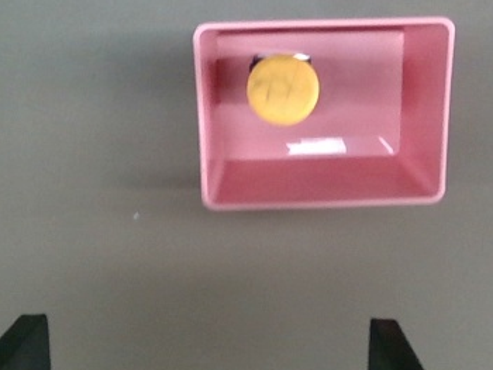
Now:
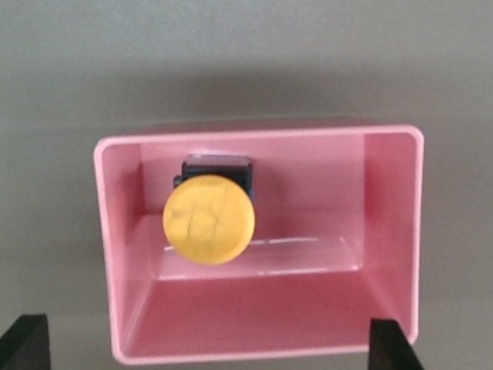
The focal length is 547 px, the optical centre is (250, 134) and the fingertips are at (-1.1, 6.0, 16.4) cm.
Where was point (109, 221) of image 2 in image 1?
[202, 92]
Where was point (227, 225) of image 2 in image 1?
[298, 92]
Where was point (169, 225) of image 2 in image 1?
[252, 92]
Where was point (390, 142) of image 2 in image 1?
[426, 34]
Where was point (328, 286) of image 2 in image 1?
[371, 165]
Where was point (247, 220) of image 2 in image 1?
[313, 89]
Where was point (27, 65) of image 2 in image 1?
out of view
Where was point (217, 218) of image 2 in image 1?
[290, 86]
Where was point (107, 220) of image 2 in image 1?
[201, 91]
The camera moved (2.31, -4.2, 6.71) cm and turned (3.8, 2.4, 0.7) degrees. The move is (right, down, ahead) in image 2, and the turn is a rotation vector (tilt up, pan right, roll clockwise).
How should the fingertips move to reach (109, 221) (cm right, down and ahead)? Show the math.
Same point in image 1: (202, 92)
Lens distortion: small
With the camera's turn undone = (202, 92) rotated by (-3.8, -2.4, -0.7) degrees = (179, 129)
Shift in y = 129 - 221 = -92 px
Pixels from centre = 129 - 134 = -5 px
Depth = (focal length * move down - pixels from centre * move ahead) / shift = (547 * (-4.2) - (-5) * 6.71) / (-92) = (-2297.4 - (-33.55)) / (-92) = -2263.85 / (-92) = 24.6 cm
Right of the camera = (x - centre x) * depth / focal length = (109 - 250) * 24.6 / 547 = -6.3 cm
Down from the camera = (y - centre y) * depth / focal length = (221 - 134) * 24.6 / 547 = 3.9 cm
Offset = (right, down, depth) - fingertips = (-6.3, 3.9, 24.6) - (-1.1, 6.0, 16.4) = (-5.2, -2.1, 8.2) cm
If I closed now, would that point be between the fingertips? no
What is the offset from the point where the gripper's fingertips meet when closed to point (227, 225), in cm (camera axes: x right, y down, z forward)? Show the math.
Same point in image 1: (298, 92)
Lens distortion: small
With the camera's turn undone = (298, 92) rotated by (-3.8, -2.4, -0.7) degrees = (275, 128)
Shift in y = 128 - 225 = -97 px
Pixels from centre = 128 - 134 = -6 px
Depth = (focal length * move down - pixels from centre * move ahead) / shift = (547 * (-4.2) - (-6) * 6.71) / (-97) = (-2297.4 - (-40.26)) / (-97) = -2257.14 / (-97) = 23.3 cm
Right of the camera = (x - centre x) * depth / focal length = (227 - 250) * 23.3 / 547 = -1.0 cm
Down from the camera = (y - centre y) * depth / focal length = (225 - 134) * 23.3 / 547 = 3.9 cm
Offset = (right, down, depth) - fingertips = (-1.0, 3.9, 23.3) - (-1.1, 6.0, 16.4) = (0.1, -2.1, 6.9) cm
If I closed now, would that point be between the fingertips? no
